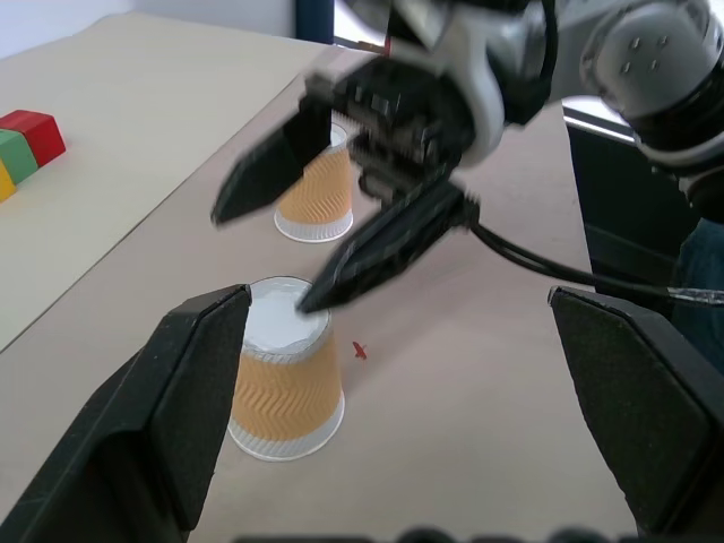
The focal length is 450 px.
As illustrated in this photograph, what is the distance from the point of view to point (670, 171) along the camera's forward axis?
281 millimetres

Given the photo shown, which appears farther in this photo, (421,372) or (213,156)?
(213,156)

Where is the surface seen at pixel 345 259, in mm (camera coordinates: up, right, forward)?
(5, -6, 163)

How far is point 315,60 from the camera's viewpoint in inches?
29.95

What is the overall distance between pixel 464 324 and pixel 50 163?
1.462ft

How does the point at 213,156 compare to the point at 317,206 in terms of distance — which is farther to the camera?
the point at 213,156

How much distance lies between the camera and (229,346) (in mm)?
89

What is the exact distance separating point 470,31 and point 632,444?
0.514 feet

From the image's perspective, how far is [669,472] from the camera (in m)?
0.07

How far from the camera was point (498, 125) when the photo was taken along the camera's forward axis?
192mm

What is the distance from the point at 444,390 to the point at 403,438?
45mm

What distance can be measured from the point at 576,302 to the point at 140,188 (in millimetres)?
444

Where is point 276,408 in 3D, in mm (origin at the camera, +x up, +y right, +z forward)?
(-66, -42, 219)

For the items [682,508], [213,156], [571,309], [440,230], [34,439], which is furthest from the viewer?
[213,156]

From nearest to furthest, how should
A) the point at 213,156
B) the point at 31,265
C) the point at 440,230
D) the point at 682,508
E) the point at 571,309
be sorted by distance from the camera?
the point at 682,508
the point at 571,309
the point at 440,230
the point at 31,265
the point at 213,156

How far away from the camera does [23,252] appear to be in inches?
14.23

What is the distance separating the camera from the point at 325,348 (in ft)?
0.70

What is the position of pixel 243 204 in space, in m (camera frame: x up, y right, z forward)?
(0.033, -0.056, 0.211)

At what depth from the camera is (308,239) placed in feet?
1.31

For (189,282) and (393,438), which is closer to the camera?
(393,438)

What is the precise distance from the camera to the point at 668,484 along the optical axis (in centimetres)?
6.6

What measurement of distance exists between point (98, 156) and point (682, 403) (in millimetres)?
549

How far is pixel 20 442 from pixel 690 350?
0.32 m
